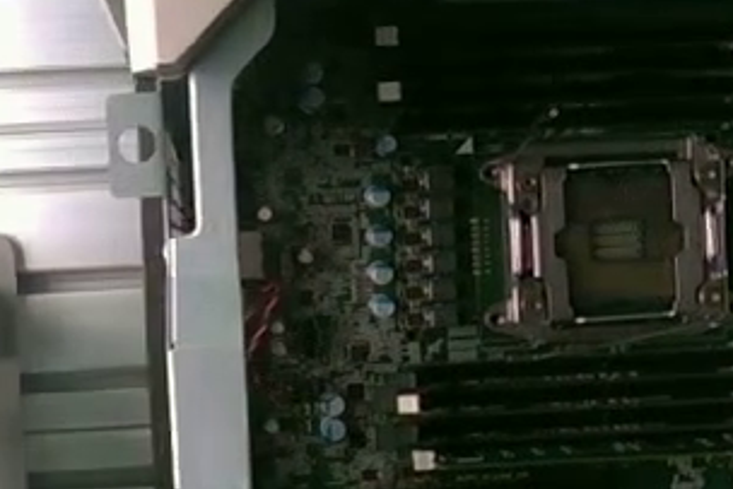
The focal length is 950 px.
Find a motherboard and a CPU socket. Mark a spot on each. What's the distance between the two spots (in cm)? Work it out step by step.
Motherboard: pixel (604, 275), depth ≈ 35.9 cm
CPU socket: pixel (616, 222), depth ≈ 35.9 cm
Gap in the image plane ≈ 2.1 cm
Depth gap = 35.9 − 35.9 = 0.0 cm
Straight-line distance = √(gap in the image plane² + depth gap²) = √(2.1² + 0.0²) = 2.1 cm
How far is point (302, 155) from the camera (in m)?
0.36
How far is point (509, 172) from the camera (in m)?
0.35
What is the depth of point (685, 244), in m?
0.36
